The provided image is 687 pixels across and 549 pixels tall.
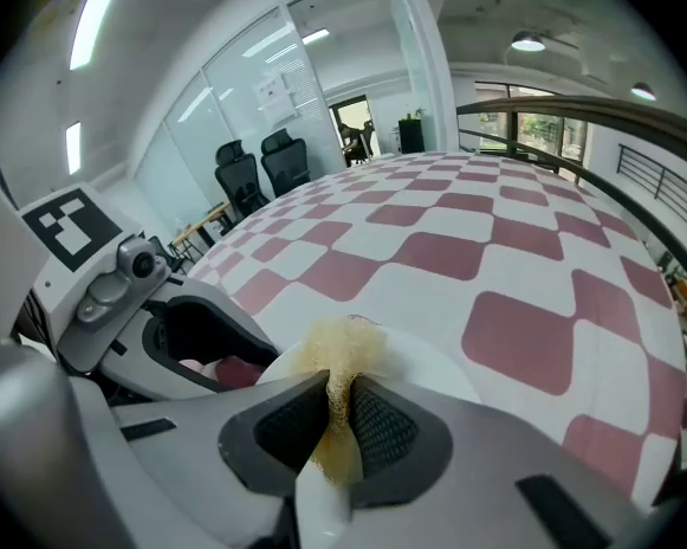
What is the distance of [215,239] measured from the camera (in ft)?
6.61

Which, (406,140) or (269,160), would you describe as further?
(406,140)

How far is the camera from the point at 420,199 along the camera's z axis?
27.9cm

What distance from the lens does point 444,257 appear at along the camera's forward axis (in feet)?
0.54

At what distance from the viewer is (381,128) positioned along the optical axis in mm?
3085

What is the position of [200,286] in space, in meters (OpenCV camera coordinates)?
(-0.123, 0.010, 0.128)

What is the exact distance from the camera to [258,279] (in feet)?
0.81

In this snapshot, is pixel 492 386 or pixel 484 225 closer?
pixel 492 386

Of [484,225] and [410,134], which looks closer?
[484,225]

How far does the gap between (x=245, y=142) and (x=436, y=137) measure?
194.6cm

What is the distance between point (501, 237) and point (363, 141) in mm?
3492

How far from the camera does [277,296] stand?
20.3cm

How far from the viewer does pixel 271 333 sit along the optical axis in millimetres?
163

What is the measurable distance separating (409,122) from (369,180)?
2.46 meters

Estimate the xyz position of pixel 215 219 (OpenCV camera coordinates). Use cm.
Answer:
(-132.7, -58.4, 158.3)

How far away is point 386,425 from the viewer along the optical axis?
0.06 meters

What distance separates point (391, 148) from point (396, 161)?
3.64 metres

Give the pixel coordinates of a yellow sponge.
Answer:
[344, 349]
